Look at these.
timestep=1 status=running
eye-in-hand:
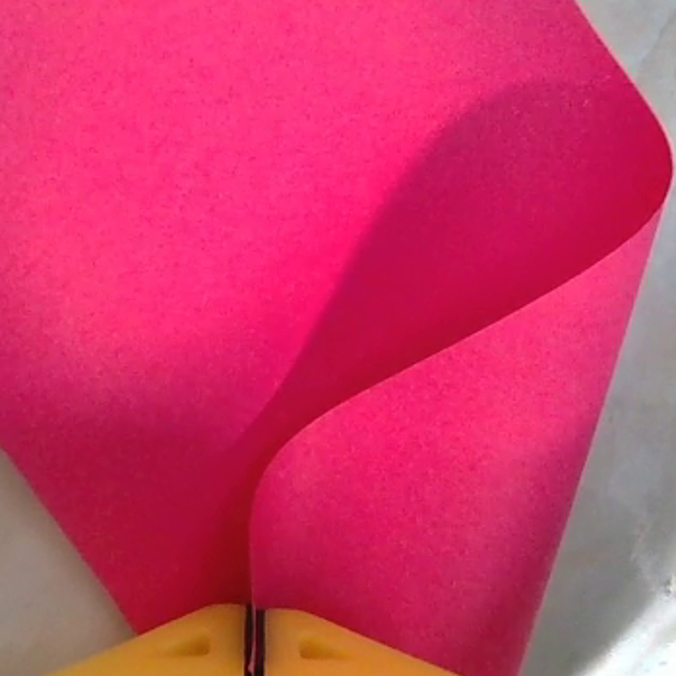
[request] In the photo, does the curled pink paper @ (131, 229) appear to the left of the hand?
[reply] Yes.
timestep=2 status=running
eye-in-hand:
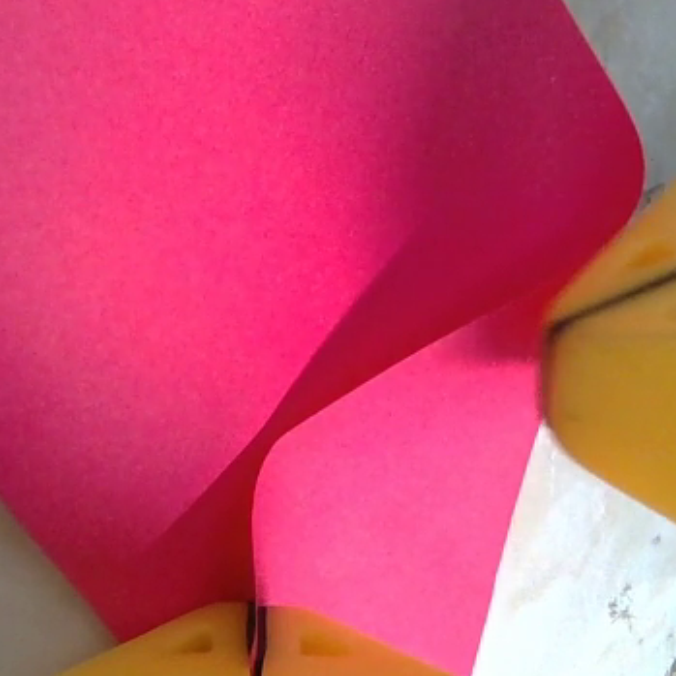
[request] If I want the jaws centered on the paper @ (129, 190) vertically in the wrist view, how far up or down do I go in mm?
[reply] 55 mm up.
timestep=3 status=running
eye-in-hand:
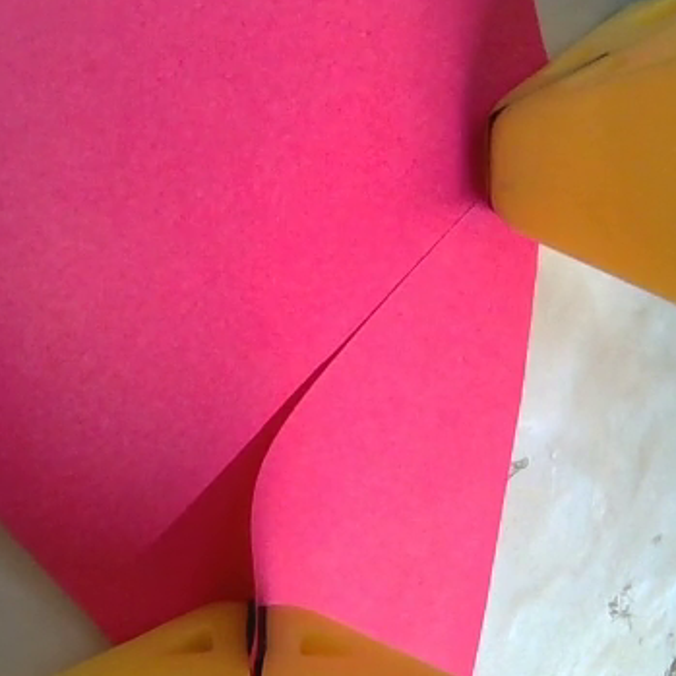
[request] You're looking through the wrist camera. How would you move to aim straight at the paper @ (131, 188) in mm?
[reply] 13 mm to the left and 55 mm up.
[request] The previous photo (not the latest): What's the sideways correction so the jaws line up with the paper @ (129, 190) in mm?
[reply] 13 mm to the left.
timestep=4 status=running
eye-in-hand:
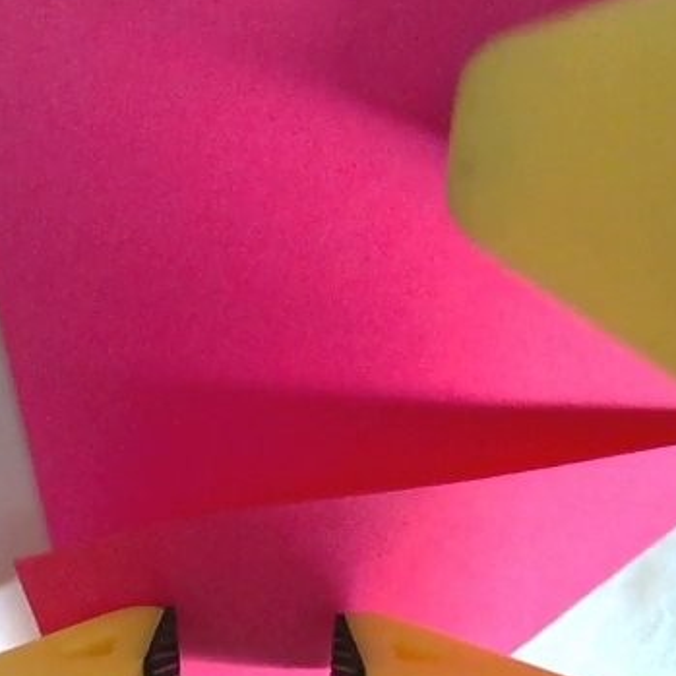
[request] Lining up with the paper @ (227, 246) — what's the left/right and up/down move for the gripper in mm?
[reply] 4 mm to the left and 43 mm up.
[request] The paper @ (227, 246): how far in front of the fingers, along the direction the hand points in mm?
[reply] 27 mm.
